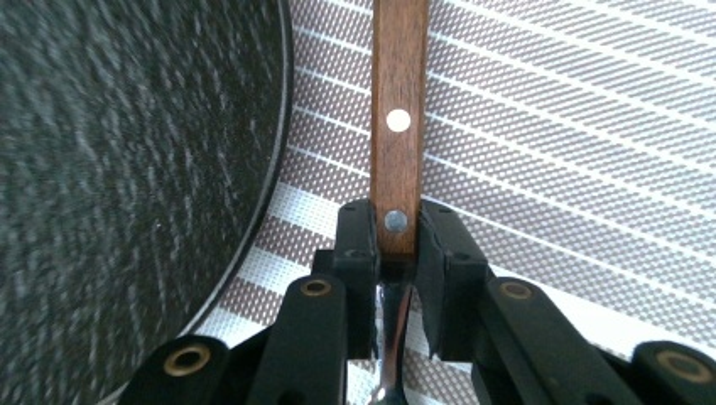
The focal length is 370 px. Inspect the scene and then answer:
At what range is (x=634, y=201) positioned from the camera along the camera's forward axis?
11.1 centimetres

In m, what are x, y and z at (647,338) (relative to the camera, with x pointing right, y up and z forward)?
(0.086, -0.040, 0.108)

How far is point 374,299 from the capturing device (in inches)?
2.87

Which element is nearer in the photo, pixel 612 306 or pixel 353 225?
pixel 353 225

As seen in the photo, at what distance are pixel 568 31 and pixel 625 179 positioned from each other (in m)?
0.050

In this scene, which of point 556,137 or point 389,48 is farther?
point 556,137

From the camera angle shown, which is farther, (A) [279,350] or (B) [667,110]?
(B) [667,110]

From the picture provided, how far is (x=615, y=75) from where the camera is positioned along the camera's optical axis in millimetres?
114

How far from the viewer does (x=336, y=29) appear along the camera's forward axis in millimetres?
121

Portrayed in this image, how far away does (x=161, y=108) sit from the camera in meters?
0.110

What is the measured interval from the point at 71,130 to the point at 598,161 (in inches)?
6.50

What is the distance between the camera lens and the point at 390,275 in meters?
0.089

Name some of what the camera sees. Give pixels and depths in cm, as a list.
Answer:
- metal stem [390, 336]: 9.0 cm
- striped placemat [549, 127]: 11.4 cm
- dark round plate [127, 167]: 11.1 cm
- wooden-handled utensil [395, 110]: 8.2 cm

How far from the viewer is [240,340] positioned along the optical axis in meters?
0.118

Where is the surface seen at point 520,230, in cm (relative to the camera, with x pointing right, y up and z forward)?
(5.1, -0.9, 11.3)

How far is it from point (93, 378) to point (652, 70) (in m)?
0.185

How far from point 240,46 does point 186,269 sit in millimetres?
63

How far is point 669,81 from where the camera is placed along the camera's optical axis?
0.112m
